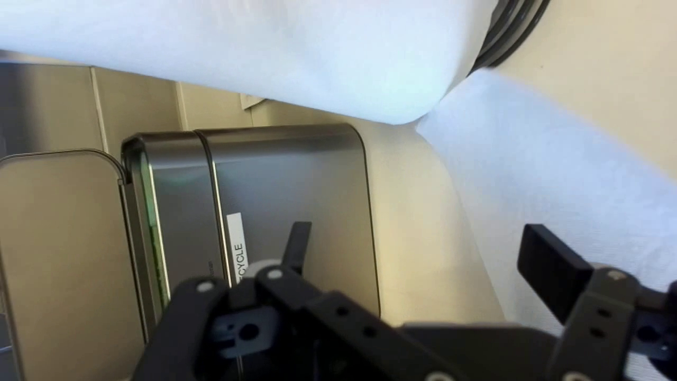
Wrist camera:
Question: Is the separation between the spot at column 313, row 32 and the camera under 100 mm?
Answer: no

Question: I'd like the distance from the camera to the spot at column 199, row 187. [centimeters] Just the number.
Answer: 30.4

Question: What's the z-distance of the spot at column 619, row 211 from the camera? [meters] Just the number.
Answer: 0.243

